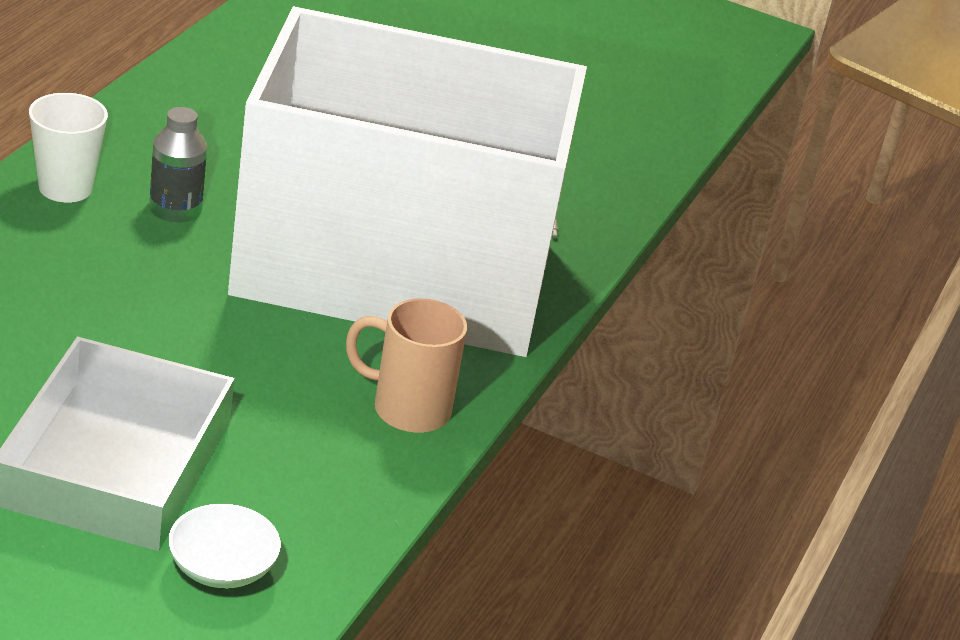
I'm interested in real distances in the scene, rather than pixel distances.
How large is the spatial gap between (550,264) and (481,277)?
19.7cm

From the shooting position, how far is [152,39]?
399.6 cm

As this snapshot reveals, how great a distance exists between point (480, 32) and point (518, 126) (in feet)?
1.568

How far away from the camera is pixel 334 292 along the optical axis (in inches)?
78.19

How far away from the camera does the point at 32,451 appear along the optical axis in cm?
177.6

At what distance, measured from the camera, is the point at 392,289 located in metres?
1.974

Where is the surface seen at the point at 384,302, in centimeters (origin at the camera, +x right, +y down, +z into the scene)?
(-9.3, -1.7, 198.4)

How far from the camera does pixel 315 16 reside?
2.031 m

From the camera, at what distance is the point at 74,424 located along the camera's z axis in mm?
1812

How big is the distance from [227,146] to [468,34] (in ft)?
1.380

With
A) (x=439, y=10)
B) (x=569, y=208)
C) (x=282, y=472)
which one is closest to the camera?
(x=282, y=472)

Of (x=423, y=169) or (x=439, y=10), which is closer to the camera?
(x=423, y=169)

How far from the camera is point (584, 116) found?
94.14 inches

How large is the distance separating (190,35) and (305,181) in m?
0.559

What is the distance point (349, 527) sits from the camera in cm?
176.3

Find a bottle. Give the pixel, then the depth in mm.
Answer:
(178,168), 2054 mm

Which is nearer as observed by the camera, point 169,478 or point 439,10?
point 169,478

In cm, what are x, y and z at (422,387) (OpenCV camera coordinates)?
(-5.2, 6.1, 184.8)

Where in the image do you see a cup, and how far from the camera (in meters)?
(67, 144), 2.039 meters
